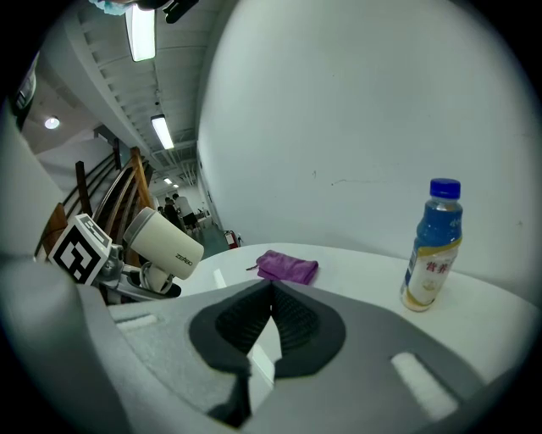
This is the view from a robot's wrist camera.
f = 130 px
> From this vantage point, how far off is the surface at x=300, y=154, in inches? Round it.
16 inches
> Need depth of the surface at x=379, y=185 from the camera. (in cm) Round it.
24 centimetres
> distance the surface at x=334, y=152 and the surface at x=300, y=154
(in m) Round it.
0.13 metres
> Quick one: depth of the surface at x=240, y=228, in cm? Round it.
142 centimetres
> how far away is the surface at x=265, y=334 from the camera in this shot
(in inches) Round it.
7 inches
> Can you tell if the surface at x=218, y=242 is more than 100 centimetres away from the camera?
yep
